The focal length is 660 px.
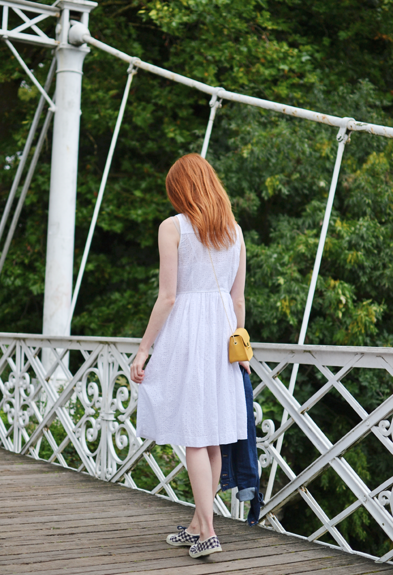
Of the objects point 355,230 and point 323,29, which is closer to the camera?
point 355,230

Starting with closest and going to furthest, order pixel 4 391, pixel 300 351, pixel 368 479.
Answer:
pixel 300 351 → pixel 4 391 → pixel 368 479

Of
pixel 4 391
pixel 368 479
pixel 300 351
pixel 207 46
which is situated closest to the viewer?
pixel 300 351

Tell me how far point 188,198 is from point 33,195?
631 centimetres

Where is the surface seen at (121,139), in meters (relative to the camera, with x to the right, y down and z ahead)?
(-0.98, -1.93, 8.62)

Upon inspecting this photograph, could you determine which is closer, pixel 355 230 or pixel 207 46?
pixel 355 230

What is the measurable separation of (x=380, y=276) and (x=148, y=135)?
151 inches

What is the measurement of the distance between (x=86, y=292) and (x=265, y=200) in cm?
307

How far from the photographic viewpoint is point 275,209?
720cm

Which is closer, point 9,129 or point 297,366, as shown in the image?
point 297,366

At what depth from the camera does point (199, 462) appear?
7.27 ft

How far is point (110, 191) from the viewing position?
837 centimetres

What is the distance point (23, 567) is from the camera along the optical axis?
2078 mm

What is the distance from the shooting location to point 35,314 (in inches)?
357

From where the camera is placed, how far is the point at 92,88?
26.6 feet

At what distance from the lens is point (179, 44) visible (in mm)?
8297

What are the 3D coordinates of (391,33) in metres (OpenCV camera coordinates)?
(2.32, -3.02, 7.87)

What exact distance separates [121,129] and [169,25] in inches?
64.6

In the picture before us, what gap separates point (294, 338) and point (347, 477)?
403cm

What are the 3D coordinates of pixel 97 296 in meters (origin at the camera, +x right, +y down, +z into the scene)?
(-1.28, 0.11, 8.55)

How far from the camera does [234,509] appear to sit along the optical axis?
9.12 feet

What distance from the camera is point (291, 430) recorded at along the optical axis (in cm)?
621

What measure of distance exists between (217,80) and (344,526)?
5.36m
